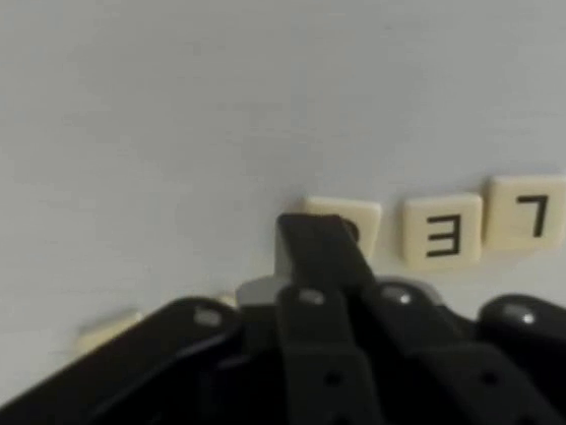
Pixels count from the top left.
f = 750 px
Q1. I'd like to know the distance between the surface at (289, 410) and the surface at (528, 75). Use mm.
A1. Roughly 114mm in a straight line.

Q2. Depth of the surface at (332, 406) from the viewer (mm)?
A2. Approximately 96mm.

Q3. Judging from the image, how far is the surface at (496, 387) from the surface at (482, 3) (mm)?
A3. About 96mm.

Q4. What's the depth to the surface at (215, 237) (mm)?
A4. The camera is 185mm from the surface at (215, 237).

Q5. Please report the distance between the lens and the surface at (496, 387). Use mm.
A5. I'd estimate 102mm.

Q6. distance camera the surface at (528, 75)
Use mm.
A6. I'd say 177mm.

